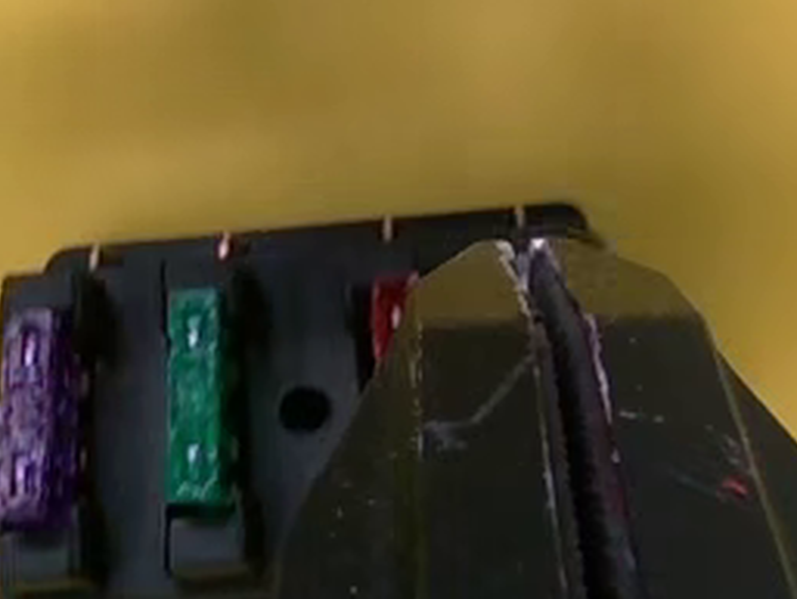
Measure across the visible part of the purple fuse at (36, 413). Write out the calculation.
Actual span ≈ 2.2 cm
Edge pixels: (30, 524), (43, 307)
Span in pixels = √((43 − 30)² + (524 − 307)²) = 217 px
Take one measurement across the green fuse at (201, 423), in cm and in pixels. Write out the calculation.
Actual span ≈ 2.3 cm
Edge pixels: (201, 290), (201, 510)
Span in pixels = 510 − 290 = 220 px
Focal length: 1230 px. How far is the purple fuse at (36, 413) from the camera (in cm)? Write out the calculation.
Depth = focal length × actual span ÷ span in pixels = 1230 × 2.2 ÷ 217 = 12.5 cm
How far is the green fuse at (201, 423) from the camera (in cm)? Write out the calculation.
Depth = focal length × actual span ÷ span in pixels = 1230 × 2.3 ÷ 220 = 12.9 cm
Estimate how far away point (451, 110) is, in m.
0.152
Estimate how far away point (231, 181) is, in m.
0.150
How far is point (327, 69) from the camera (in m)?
0.155
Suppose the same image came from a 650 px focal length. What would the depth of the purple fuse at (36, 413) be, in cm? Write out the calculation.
Depth = focal length × actual span ÷ span in pixels = 650 × 2.2 ÷ 217 = 6.6 cm
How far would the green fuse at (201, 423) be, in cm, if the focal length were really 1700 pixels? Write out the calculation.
Depth = focal length × actual span ÷ span in pixels = 1700 × 2.3 ÷ 220 = 17.8 cm
